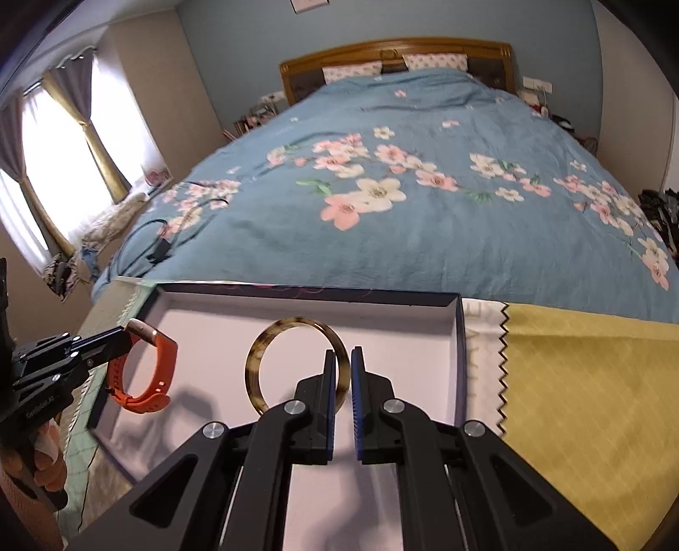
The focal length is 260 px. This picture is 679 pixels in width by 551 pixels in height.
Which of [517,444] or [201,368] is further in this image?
[201,368]

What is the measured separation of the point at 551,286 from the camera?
251mm

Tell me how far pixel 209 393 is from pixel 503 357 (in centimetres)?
21.6

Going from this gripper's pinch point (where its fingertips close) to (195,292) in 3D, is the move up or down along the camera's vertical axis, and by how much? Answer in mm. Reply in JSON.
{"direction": "up", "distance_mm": 38}

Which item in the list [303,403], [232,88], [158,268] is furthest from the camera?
[232,88]

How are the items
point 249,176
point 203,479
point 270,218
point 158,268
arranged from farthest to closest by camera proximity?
point 249,176 → point 158,268 → point 270,218 → point 203,479

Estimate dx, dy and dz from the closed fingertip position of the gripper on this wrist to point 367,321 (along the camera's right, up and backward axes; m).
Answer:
(0.018, 0.017, -0.054)

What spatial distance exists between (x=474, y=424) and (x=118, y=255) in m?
1.078

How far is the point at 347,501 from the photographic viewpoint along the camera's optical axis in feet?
0.371

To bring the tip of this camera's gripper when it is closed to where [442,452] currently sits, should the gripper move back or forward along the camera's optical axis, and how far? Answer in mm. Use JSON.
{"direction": "back", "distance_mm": 65}

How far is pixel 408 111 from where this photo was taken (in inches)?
32.56

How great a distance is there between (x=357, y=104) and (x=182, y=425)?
4.105 feet

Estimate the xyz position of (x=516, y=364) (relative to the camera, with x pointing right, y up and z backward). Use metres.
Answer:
(0.114, -0.046, -0.138)

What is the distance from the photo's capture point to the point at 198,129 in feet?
6.272

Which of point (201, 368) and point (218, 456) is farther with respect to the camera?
point (201, 368)

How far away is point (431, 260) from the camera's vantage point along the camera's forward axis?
0.319 metres

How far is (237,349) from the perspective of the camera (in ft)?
0.644

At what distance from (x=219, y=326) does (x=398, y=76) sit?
180.1cm

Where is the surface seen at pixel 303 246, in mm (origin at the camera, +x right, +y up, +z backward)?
(-55, 71, -380)

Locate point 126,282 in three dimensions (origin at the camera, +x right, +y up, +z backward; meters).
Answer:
(-0.362, 0.020, -0.329)

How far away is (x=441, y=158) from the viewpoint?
534mm

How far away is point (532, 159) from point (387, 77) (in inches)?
50.90

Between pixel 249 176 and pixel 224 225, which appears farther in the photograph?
pixel 249 176

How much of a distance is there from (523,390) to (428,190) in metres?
0.374

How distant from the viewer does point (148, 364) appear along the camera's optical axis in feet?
0.679

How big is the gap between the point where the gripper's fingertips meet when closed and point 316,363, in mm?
50

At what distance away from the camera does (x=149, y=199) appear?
1689mm
